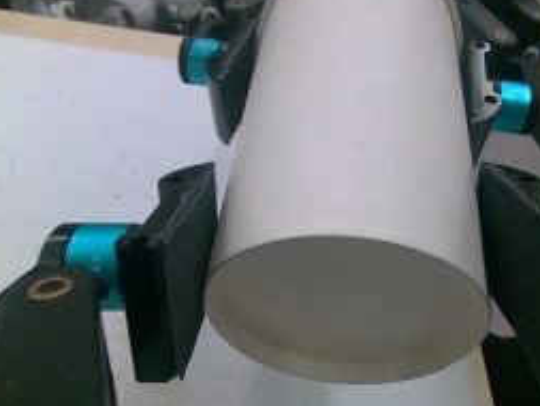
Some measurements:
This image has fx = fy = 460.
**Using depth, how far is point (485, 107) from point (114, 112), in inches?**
13.0 inches

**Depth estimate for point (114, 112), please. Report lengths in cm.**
40.4 centimeters

